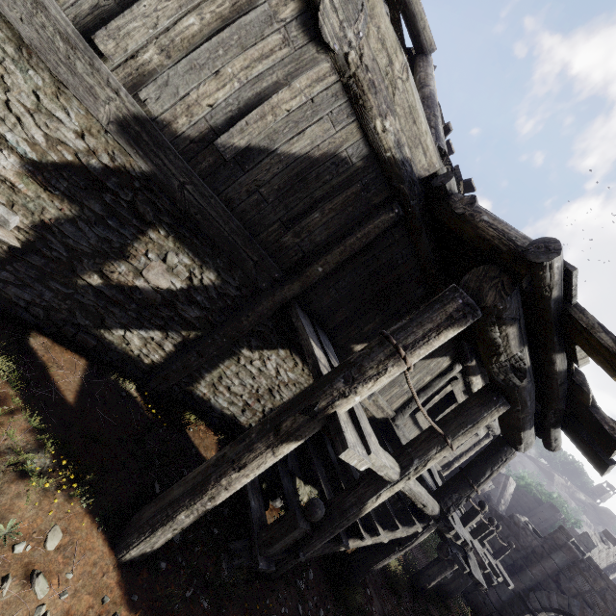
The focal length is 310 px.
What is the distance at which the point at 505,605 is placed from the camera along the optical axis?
12.3m

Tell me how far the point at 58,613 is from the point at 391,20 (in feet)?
25.1

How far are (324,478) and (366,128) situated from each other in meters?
5.81

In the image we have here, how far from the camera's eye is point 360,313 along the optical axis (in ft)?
18.4

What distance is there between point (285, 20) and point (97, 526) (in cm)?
560

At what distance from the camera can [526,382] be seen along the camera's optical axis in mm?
4121

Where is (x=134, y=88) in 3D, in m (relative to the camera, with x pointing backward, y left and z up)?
(-3.05, 1.72, 2.18)

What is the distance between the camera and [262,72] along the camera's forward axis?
11.1 feet

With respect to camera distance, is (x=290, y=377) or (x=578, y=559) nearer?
(x=290, y=377)

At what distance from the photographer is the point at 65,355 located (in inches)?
161

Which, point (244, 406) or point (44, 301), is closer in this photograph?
point (44, 301)

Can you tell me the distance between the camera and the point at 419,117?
13.8 ft

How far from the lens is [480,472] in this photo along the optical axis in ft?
19.1

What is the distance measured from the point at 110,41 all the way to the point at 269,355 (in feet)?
14.2

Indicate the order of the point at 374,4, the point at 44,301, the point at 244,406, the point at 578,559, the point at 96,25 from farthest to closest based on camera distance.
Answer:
the point at 578,559 > the point at 244,406 > the point at 44,301 > the point at 374,4 > the point at 96,25

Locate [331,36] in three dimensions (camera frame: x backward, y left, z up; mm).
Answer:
(-3324, -255, 2935)

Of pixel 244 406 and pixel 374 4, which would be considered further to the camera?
pixel 244 406

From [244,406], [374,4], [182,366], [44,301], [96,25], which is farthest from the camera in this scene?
[244,406]

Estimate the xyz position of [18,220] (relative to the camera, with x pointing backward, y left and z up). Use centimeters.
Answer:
(-328, 308, 93)

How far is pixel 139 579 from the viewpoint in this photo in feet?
10.3

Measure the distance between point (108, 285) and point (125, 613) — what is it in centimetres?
343

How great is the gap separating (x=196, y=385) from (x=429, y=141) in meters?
5.21

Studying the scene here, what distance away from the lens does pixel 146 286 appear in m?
4.05
